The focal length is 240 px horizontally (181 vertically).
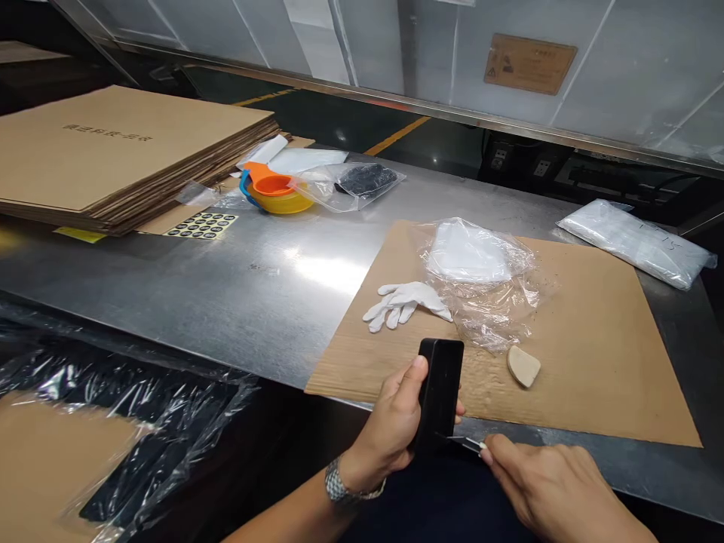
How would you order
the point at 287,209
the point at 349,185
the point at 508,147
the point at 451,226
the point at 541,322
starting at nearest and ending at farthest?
1. the point at 541,322
2. the point at 451,226
3. the point at 349,185
4. the point at 287,209
5. the point at 508,147

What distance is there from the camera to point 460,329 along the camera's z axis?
334 mm

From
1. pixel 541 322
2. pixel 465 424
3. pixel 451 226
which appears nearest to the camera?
pixel 465 424

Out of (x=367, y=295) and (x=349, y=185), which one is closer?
(x=367, y=295)

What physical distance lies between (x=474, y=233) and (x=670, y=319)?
1.434 ft

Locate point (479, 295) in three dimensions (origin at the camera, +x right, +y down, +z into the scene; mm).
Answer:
(202, 58, 386)

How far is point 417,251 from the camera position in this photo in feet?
1.486

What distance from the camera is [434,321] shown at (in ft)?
1.253

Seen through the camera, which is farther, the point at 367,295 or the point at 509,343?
the point at 367,295

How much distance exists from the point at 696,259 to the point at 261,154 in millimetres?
1026

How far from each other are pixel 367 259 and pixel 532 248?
343 millimetres

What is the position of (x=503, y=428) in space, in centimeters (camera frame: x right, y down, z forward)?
(17.9, 27.7, 27.3)

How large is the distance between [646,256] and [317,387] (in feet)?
2.220

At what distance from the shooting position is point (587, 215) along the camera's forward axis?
0.416 meters

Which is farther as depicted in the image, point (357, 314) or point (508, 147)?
point (508, 147)

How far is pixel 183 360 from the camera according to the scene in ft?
1.638

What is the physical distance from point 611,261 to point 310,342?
0.617 metres

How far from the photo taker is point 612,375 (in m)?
0.262

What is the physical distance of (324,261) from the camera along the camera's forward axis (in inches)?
19.85

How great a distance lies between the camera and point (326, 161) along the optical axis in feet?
2.250

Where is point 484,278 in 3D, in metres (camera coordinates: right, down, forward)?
(0.220, 0.018, 0.401)

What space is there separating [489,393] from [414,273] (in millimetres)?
282

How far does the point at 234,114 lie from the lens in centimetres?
78.1
